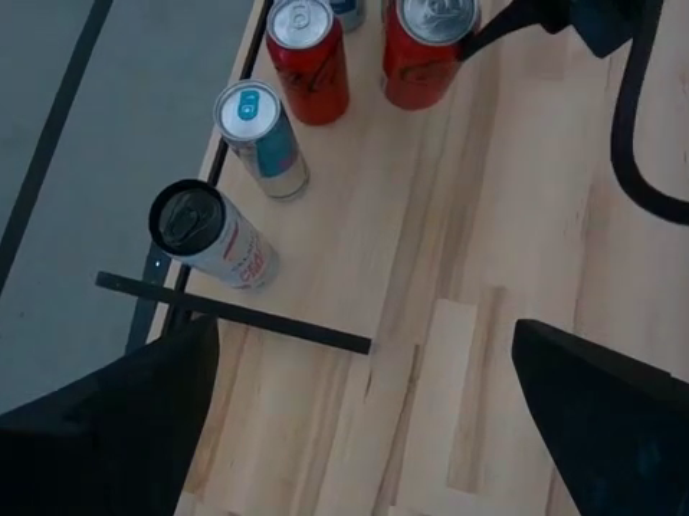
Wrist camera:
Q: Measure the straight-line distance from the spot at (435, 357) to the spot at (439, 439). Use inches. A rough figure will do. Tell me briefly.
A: A string stretched from the spot at (435, 357) to the spot at (439, 439) would measure 3 inches.
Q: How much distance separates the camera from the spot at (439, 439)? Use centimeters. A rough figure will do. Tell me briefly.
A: The depth of the spot at (439, 439) is 45 centimeters.
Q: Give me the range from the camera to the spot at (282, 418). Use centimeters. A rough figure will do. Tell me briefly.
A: The camera is separated from the spot at (282, 418) by 47 centimeters.
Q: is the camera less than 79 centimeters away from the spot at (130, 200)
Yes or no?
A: no
